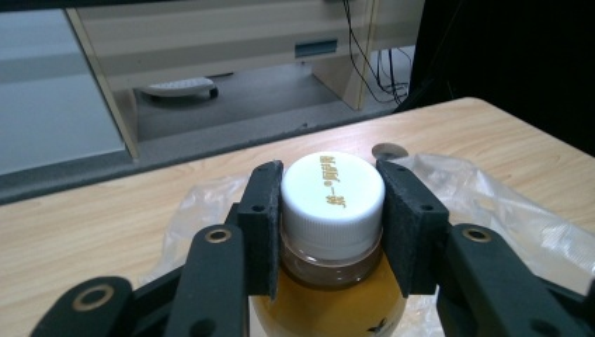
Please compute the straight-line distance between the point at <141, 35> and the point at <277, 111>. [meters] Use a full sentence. As the crow flies, the point at <141, 35> to the point at <277, 111> is 0.77 m.
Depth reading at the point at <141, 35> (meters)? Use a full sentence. In camera coordinates, the point at <141, 35> has a depth of 1.13 m.
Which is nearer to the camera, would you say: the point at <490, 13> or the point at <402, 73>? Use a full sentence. Between the point at <490, 13> and the point at <402, 73>, the one that comes first in depth is the point at <490, 13>.
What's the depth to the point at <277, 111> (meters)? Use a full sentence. From the viewpoint of this photo, the point at <277, 111> is 1.72 m away.
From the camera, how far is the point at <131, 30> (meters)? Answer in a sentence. The distance between the camera and the point at <131, 30> comes out to 1.11 m.
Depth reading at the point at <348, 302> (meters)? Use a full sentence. Looking through the camera, the point at <348, 302> is about 0.08 m away.
